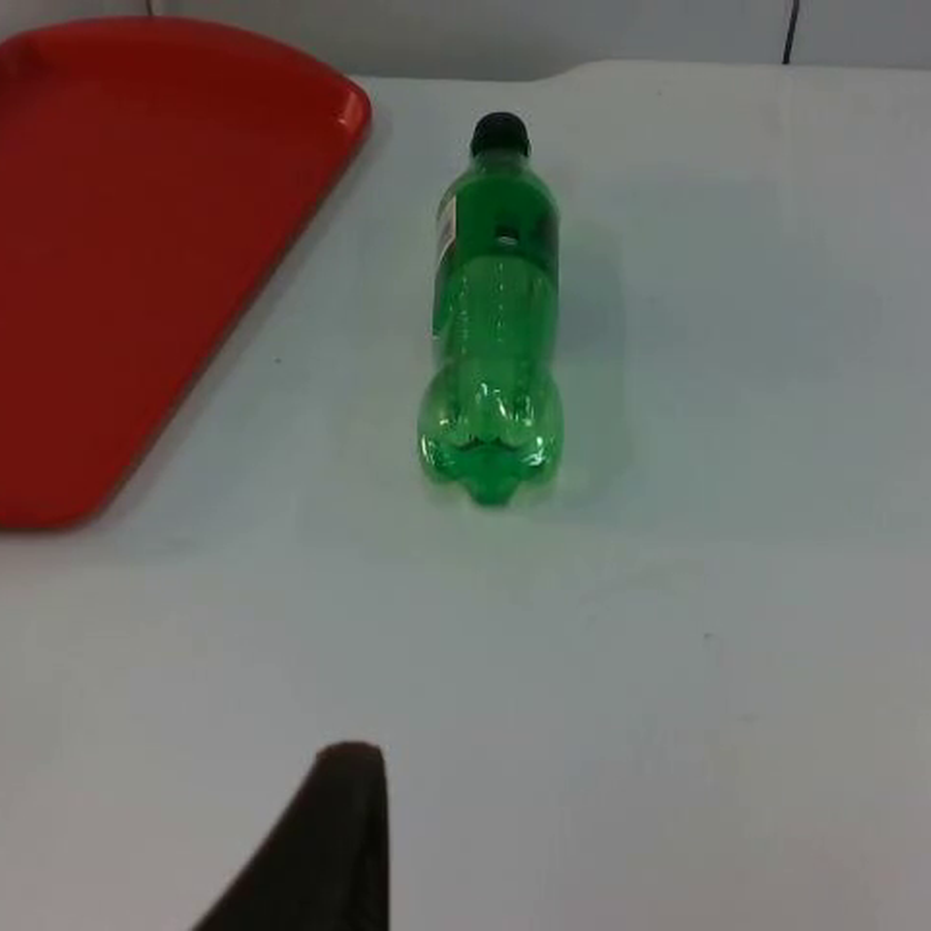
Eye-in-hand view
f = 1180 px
> Using a camera-centered coordinate system with x forward, y left, z up, where is the bottle, in inches?
(18.7, -0.8, 1.3)
